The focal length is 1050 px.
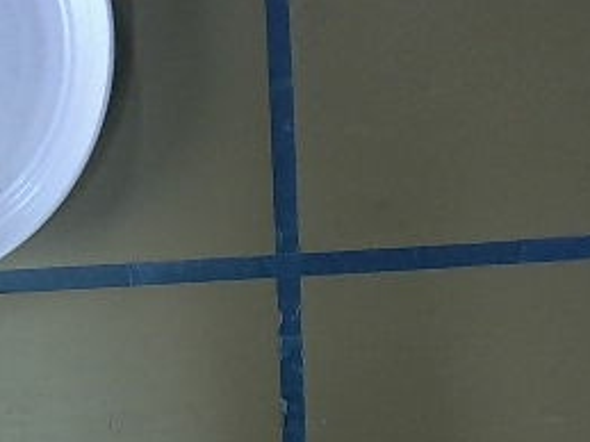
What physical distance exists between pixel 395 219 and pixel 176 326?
4.00 inches

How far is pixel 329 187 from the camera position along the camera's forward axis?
44.6cm

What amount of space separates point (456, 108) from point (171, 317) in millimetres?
146

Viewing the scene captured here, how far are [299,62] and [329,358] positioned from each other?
12.4 centimetres

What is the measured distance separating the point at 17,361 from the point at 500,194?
214mm

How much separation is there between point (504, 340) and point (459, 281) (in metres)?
0.032

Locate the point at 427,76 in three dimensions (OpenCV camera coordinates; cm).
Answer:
(5.3, -5.9, 44.8)

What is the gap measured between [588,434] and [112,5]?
26.9cm

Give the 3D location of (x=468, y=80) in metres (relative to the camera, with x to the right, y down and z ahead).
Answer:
(0.070, -0.057, 0.450)

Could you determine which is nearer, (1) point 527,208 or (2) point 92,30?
(2) point 92,30

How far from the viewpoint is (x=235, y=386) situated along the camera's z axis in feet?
1.460

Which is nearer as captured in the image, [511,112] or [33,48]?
[33,48]

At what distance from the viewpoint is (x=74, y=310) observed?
435 mm

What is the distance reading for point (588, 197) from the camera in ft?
1.503

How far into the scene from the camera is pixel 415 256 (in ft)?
1.480

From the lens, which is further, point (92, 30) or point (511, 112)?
point (511, 112)

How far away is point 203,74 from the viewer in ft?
1.434

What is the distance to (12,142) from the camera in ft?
1.397

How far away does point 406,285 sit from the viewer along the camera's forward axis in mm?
451

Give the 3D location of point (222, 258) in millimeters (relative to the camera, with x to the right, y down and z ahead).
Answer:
(-31, 16, 442)

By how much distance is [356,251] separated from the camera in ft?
1.471
